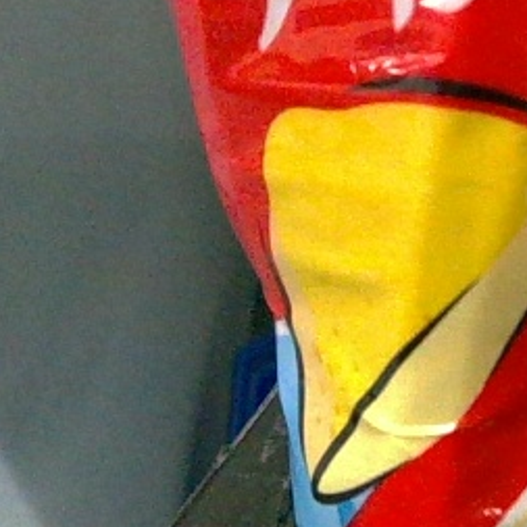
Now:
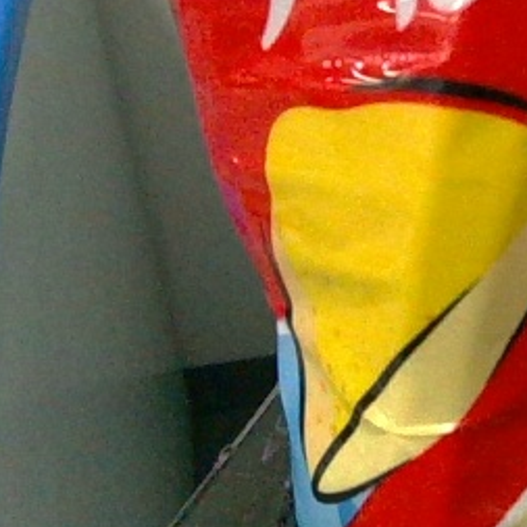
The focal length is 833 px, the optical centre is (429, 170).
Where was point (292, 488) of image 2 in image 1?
on the gripper
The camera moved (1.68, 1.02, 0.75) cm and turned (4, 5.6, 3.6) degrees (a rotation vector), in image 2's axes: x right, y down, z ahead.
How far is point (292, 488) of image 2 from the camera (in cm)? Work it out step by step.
Match in image 1: it moves with the camera, so can't triangulate
Depth ≈ 7.0 cm
